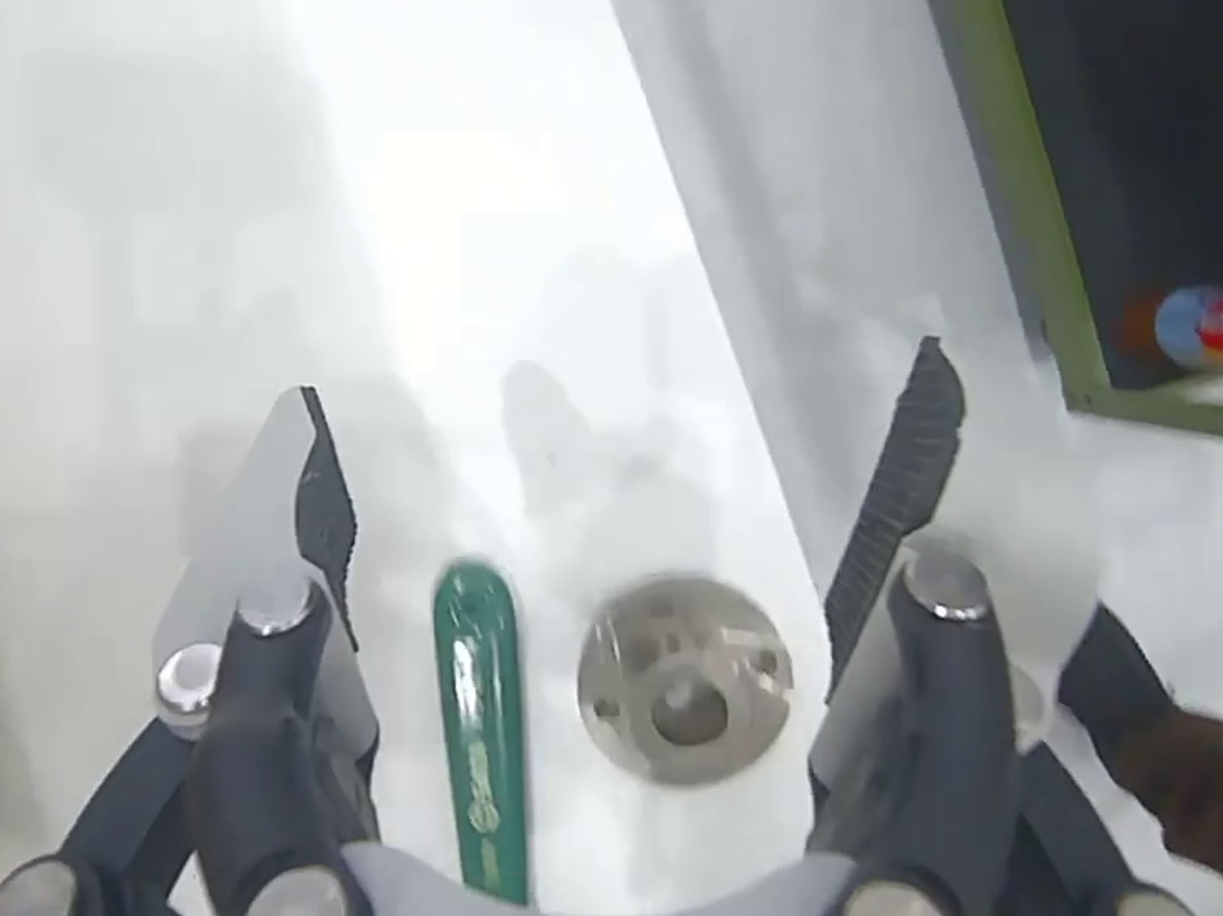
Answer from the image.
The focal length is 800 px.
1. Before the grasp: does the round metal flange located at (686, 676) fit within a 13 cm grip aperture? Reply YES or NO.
YES
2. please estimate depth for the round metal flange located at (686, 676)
approximately 196 mm
